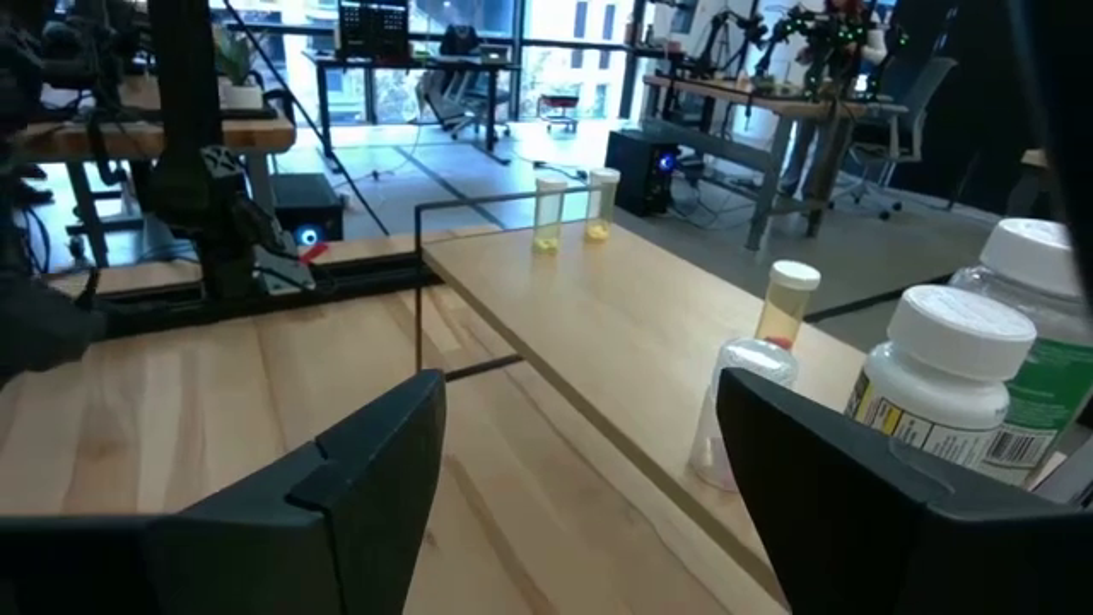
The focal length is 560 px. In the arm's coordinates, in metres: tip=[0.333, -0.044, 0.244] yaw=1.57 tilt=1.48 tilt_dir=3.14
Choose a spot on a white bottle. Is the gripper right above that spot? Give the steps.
White bottle: at (931, 395)
Going straight down, the gripper lands: below the picture
Error right in the picture ≈ 0.133 m
Error up in the picture ≈ 0.074 m
Picture right, in the arm's axes = (cos(yaw), sin(yaw)) = (cos(1.57), sin(1.57)) = (0.001, 1.000)
Picture up, in the arm's axes = (-sin(yaw), cos(yaw)) = (-1.000, 0.001)
Move = error right × picture right + error up × picture up = 0.133 × (0.001, 1.000) + 0.074 × (-1.000, 0.001) = (-0.074, 0.133) m
Target = tip + move = (0.333, -0.044) + (-0.074, 0.133) = (0.259, 0.089) m
Length of the move = √((-0.074)² + 0.133²) = 0.152 m
Lined up (within 0.02 m)? 0.152 ≥ 0.02, so no
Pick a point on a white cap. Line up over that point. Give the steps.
White cap: at (969, 335)
Going straight down, the gripper lands: below the picture
Error right in the picture ≈ 0.137 m
Error up in the picture ≈ 0.075 m
Picture right, in the arm's axes = (cos(yaw), sin(yaw)) = (cos(1.57), sin(1.57)) = (0.001, 1.000)
Picture up, in the arm's axes = (-sin(yaw), cos(yaw)) = (-1.000, 0.001)
Move = error right × picture right + error up × picture up = 0.137 × (0.001, 1.000) + 0.075 × (-1.000, 0.001) = (-0.075, 0.137) m
Target = tip + move = (0.333, -0.044) + (-0.075, 0.137) = (0.258, 0.093) m
Length of the move = √((-0.075)² + 0.137²) = 0.156 m
Lined up already (within 0.02 m)? 0.156 ≥ 0.02, so no
